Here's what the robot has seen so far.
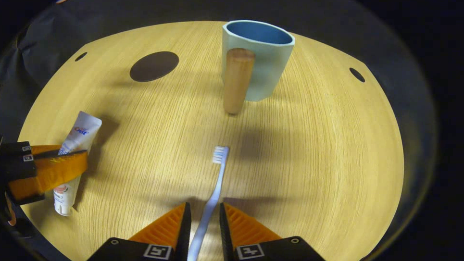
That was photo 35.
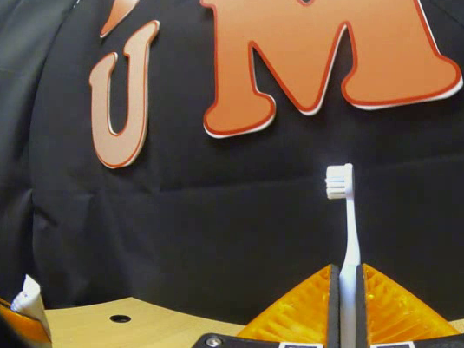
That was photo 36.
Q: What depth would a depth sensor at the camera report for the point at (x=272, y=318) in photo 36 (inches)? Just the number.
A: 3.5
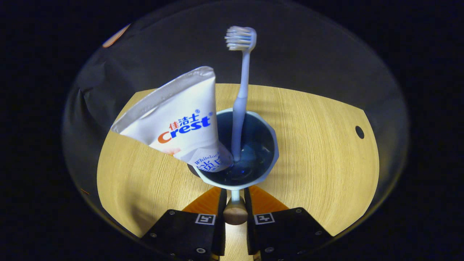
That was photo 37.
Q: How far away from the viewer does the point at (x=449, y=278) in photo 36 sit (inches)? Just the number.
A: 11.2
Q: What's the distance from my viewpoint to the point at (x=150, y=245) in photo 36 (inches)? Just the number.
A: 23.0
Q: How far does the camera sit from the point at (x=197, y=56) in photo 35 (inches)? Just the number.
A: 10.3
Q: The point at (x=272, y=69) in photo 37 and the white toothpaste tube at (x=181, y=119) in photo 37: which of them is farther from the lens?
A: point at (x=272, y=69) in photo 37
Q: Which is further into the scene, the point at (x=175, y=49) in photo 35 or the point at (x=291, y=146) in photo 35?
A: point at (x=175, y=49) in photo 35
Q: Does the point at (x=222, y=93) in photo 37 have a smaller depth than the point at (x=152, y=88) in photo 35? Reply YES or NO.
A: NO
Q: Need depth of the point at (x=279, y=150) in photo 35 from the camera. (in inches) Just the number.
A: 7.9
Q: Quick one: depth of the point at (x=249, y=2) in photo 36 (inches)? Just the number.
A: 15.2
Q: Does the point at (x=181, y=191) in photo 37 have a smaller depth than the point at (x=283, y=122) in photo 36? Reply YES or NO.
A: YES
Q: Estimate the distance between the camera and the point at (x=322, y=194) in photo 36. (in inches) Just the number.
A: 14.5
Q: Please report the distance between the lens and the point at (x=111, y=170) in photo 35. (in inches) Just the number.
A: 6.2
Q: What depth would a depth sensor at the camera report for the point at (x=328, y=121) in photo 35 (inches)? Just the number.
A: 9.2
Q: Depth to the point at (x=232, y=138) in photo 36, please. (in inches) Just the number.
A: 16.9
